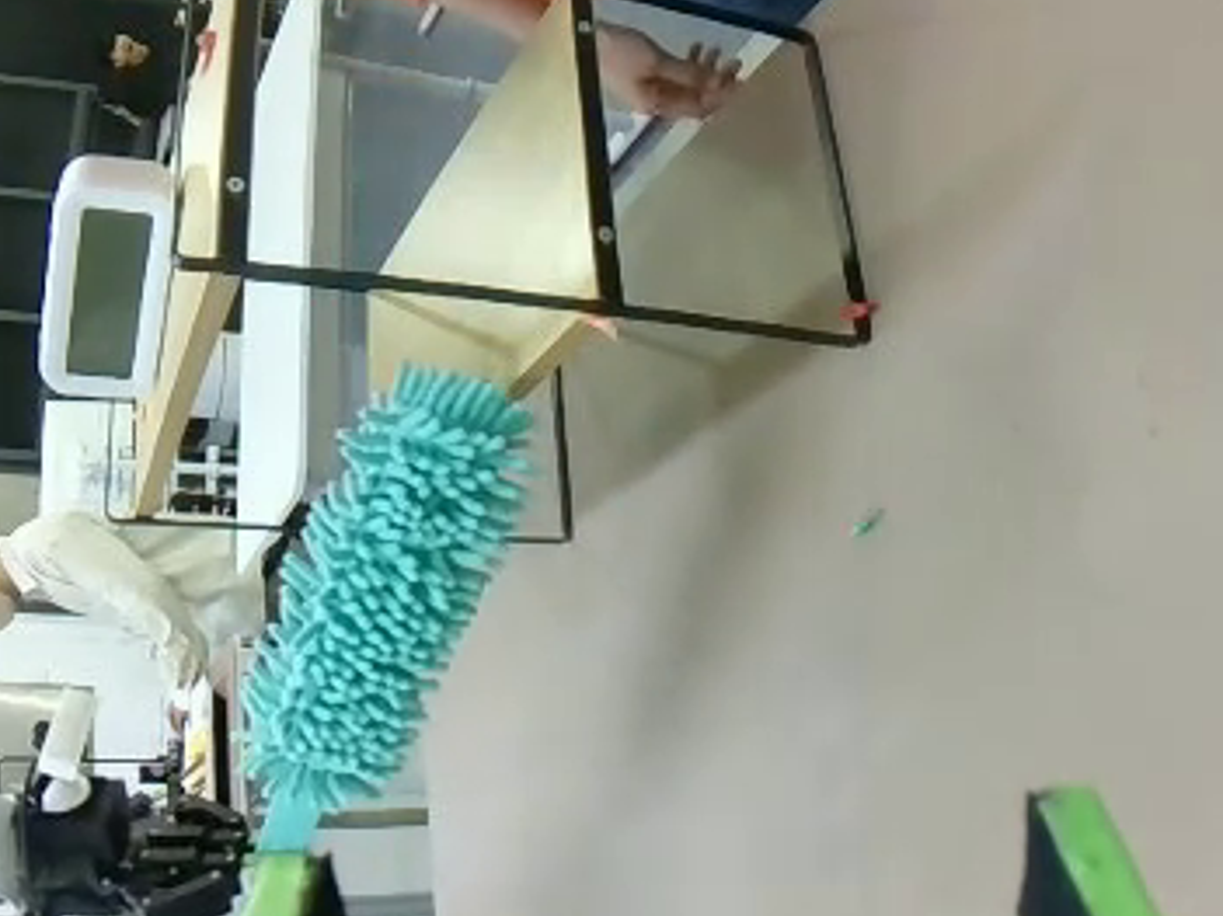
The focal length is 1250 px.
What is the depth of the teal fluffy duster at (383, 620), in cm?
71.4
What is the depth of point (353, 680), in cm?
68.6
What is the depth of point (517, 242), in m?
0.675
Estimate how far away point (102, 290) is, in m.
0.676
